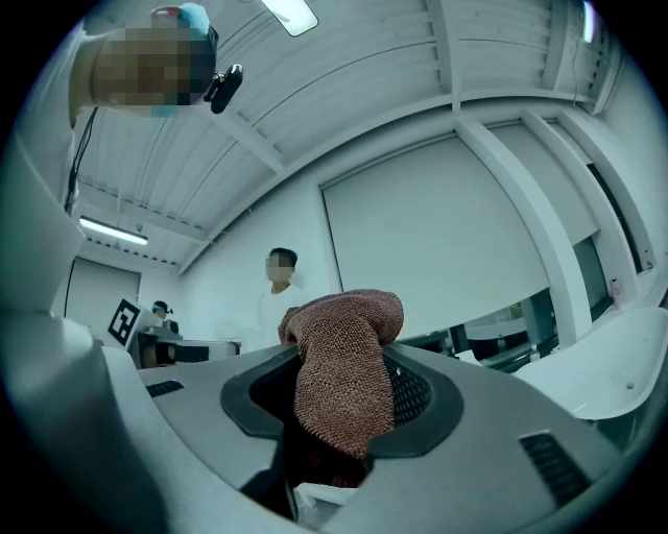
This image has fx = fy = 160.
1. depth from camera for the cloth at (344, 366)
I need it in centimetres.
Maybe 6.7 centimetres.
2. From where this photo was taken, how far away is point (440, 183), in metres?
I'd say 1.063 metres.
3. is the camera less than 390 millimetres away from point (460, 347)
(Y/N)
N
